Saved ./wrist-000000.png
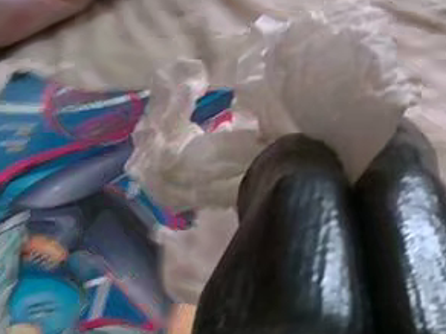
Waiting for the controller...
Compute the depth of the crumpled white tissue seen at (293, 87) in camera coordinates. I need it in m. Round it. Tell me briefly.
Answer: Roughly 0.09 m.
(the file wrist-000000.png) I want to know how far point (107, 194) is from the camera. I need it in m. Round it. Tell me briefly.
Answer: Around 0.27 m.
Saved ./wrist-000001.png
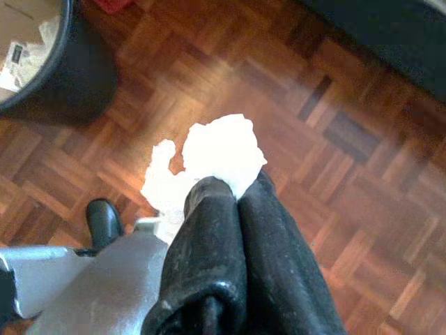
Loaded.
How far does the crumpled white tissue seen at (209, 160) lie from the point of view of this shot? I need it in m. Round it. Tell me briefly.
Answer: It's roughly 0.09 m from the lens.
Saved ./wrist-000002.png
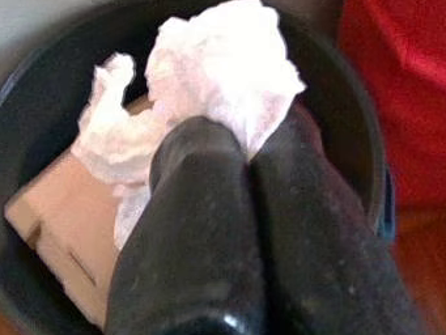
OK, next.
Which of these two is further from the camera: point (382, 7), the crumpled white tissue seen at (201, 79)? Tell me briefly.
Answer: Farther: point (382, 7)
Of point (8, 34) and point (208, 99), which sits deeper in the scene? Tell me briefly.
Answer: It's point (8, 34).
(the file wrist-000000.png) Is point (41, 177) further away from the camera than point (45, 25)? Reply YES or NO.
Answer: NO
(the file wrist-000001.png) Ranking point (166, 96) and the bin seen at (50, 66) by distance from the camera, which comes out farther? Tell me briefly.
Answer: Point (166, 96).
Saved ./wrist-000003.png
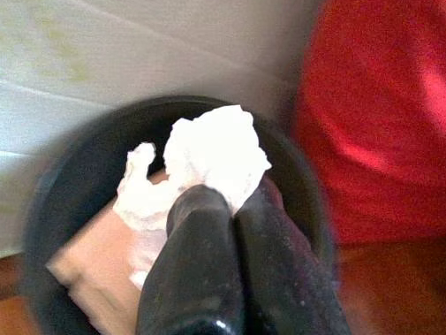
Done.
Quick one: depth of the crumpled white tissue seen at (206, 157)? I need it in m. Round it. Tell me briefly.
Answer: Somewhere near 0.09 m.
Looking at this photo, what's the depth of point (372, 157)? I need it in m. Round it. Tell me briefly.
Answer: 0.38 m from the camera.
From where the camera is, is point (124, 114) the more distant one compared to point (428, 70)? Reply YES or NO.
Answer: YES
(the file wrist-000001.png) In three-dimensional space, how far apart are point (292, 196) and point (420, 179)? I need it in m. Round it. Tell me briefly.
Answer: Looks like 0.31 m.
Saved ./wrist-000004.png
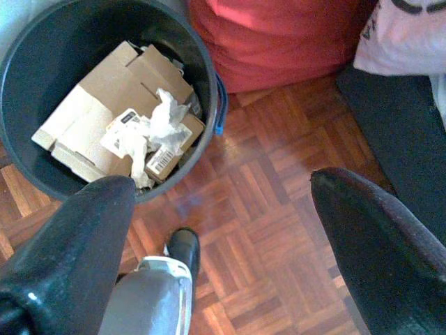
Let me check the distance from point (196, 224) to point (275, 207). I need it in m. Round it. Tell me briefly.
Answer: I get 0.18 m.
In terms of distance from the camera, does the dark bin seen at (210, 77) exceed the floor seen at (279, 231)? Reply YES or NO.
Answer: NO
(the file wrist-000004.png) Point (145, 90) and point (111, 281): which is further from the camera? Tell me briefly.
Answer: Point (145, 90), by depth.
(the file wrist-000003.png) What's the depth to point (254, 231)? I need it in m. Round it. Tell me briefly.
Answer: About 0.07 m from the camera.
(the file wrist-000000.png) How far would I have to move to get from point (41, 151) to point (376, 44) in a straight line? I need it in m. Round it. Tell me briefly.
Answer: I'd say 0.23 m.
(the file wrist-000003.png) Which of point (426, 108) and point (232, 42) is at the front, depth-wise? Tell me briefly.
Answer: Point (426, 108) is closer to the camera.
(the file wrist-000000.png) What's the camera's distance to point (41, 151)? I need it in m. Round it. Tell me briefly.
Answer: 0.29 m.
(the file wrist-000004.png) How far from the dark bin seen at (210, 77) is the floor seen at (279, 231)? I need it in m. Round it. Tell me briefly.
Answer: 0.38 m
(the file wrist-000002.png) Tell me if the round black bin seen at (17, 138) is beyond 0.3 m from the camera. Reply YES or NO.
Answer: YES
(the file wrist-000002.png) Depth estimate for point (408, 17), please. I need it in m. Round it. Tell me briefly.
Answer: About 0.37 m.
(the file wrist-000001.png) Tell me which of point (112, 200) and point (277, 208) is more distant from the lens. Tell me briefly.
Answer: The more distant is point (112, 200).
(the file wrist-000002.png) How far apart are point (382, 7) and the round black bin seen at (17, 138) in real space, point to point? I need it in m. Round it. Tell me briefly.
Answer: Roughly 0.30 m.
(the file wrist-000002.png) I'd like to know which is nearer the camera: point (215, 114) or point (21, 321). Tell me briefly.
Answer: Point (215, 114), by the look of it.
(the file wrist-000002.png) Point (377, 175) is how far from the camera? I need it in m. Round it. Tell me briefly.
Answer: Depth: 0.37 m.
